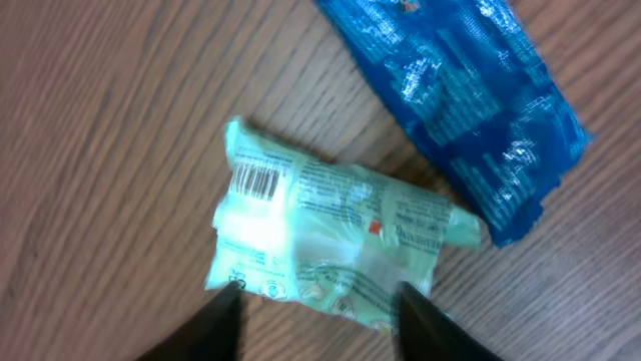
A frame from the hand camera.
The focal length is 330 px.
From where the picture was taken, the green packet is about 142 mm away.
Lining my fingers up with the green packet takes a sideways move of 7 mm to the right.
